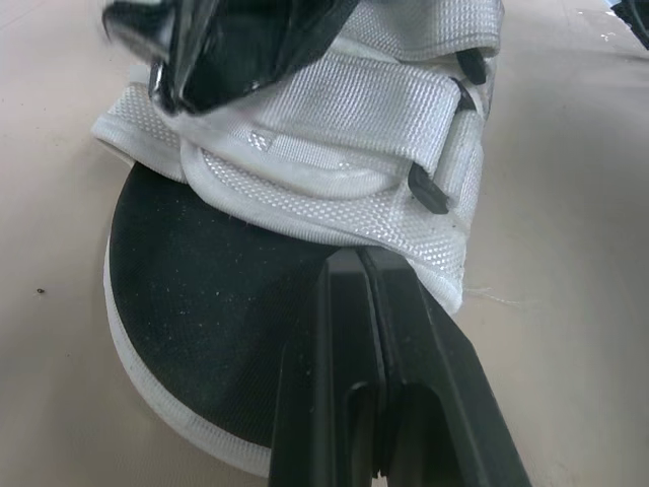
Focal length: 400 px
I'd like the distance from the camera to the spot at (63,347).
92 millimeters
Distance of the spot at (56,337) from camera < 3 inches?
no
